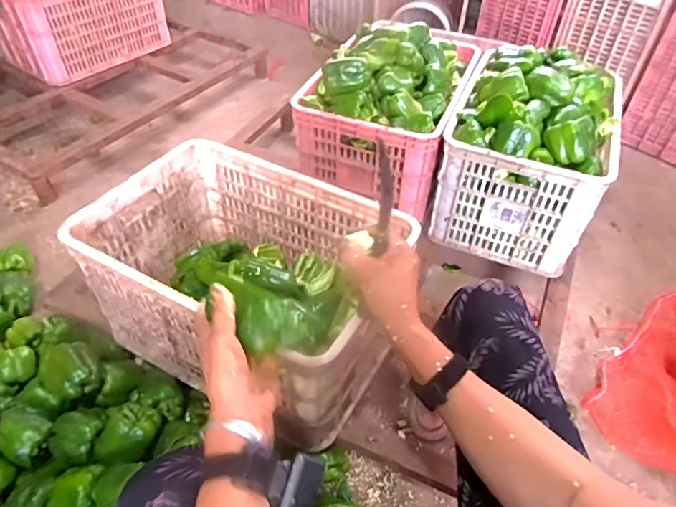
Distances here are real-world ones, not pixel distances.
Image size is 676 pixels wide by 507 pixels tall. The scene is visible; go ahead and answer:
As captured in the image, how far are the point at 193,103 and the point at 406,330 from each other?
162.8 centimetres

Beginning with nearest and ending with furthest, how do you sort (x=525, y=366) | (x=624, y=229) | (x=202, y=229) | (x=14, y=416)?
(x=525, y=366) < (x=14, y=416) < (x=202, y=229) < (x=624, y=229)

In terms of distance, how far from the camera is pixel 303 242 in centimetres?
101.8

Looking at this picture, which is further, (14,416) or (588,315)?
(588,315)

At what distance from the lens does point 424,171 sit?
3.556ft

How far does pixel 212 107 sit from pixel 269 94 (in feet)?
0.71

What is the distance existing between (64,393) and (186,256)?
350mm

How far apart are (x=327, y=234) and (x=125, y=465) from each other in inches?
20.62

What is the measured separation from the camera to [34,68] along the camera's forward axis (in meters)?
1.73

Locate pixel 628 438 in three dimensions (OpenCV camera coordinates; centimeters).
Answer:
(56.8, 36.2, 93.7)

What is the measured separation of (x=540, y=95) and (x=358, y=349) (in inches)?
25.42

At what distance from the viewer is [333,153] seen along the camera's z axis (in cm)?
112.3

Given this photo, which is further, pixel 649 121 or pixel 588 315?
pixel 649 121

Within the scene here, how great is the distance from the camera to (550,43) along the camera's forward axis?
4.818 feet

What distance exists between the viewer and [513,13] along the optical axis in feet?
4.96

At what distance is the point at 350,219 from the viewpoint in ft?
2.99

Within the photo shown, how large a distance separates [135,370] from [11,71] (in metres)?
1.69

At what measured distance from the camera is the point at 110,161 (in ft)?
5.31

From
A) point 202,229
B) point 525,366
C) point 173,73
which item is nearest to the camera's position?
point 525,366

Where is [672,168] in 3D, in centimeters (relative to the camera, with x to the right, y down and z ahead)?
(93.7, -23.8, 135.8)

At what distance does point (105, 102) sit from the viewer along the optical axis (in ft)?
5.55

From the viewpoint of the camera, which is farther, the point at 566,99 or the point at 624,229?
the point at 624,229

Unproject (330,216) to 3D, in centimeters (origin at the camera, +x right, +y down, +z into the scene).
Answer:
(-1.3, -6.8, 93.1)
